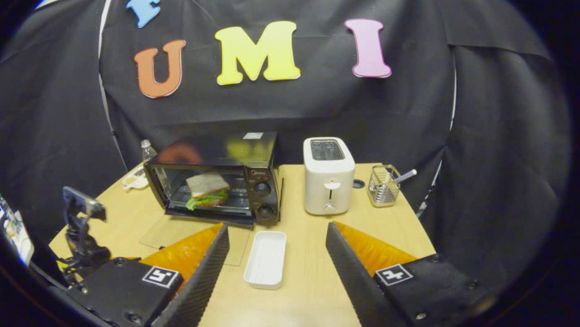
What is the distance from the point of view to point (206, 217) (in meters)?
0.473

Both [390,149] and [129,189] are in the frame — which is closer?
[129,189]

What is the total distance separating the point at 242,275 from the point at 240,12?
1064 mm

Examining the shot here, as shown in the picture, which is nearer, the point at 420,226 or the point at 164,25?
the point at 420,226

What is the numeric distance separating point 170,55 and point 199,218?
0.841 m

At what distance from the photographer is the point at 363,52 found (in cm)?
65.3

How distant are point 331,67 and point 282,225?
0.680 metres

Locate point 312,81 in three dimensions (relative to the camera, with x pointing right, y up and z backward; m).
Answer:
(0.098, 0.374, -0.737)

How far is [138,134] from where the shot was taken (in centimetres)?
86.9

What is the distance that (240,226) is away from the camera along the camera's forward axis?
1.599 feet

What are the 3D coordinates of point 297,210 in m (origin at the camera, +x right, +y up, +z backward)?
(0.024, -0.151, -0.550)

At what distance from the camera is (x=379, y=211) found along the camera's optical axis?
507 mm

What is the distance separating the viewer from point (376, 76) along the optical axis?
0.692 metres

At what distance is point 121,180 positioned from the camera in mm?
677

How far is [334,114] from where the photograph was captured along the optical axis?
0.787m

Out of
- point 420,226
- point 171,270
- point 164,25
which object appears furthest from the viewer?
point 164,25

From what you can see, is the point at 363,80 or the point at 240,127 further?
the point at 240,127

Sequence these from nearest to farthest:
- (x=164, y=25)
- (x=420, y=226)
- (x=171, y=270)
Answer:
(x=171, y=270) → (x=420, y=226) → (x=164, y=25)

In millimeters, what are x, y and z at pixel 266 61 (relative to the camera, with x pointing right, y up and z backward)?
(-92, 486, -724)

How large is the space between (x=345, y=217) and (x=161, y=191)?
0.505 metres

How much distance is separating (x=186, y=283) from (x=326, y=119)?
806 mm

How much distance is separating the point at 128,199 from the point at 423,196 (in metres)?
1.399

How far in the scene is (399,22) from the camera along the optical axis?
0.550 m
